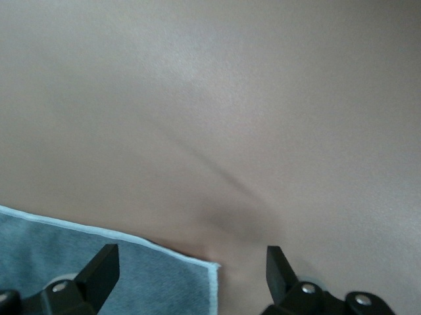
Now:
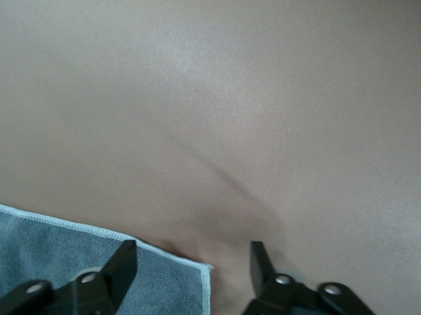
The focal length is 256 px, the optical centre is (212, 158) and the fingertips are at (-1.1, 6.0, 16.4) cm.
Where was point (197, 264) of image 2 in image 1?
[205, 263]
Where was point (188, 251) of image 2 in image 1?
[196, 250]
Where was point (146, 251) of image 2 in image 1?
[154, 251]
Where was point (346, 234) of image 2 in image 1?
[341, 232]
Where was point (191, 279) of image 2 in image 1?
[199, 276]
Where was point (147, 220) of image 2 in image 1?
[154, 221]
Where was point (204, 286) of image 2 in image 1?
[211, 283]
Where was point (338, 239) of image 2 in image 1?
[334, 237]
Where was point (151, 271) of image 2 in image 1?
[160, 270]
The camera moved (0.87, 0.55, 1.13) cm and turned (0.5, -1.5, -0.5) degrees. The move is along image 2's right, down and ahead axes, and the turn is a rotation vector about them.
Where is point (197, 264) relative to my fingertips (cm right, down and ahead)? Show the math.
In image 1: (205, 263)
Lens distortion: small
With the camera's turn undone = (205, 263) rotated by (-0.5, 1.5, 0.5) degrees = (211, 266)
Disparity in x = 211 - 197 = 14 px
Pixels from centre = 211 - 212 = -1 px
Depth = (focal length * move right - pixels from centre * move ahead) / disparity = (256 * 0.87 - (-1) * 1.13) / 14 = (222.72 - (-1.13)) / 14 = 223.85 / 14 = 16.0 cm
Right of the camera = (x - centre x) * depth / focal length = (197 - 212) * 16.0 / 256 = -0.9 cm
Down from the camera = (y - centre y) * depth / focal length = (264 - 158) * 16.0 / 256 = 6.6 cm
From the fingertips = (right, down, depth) - fingertips = (-0.9, 6.6, 16.0) - (-1.1, 6.0, 16.4) = (0.2, 0.6, -0.4) cm
Between the fingers? yes
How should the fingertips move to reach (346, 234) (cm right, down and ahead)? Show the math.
In image 1: (341, 232)
Lens distortion: small
With the camera's turn undone = (341, 232) rotated by (-0.5, 1.5, 0.5) degrees = (349, 237)
Disparity in x = 349 - 346 = 3 px, too small to triangulate
Estimated depth ~ 16.1 cm
Right of the camera ~ 8.6 cm
Down from the camera ~ 4.9 cm
From the fingertips = (right, down, depth) - fingertips = (8.6, 4.9, 16.1) - (-1.1, 6.0, 16.4) = (9.7, -1.1, -0.3) cm
Between the fingers? no
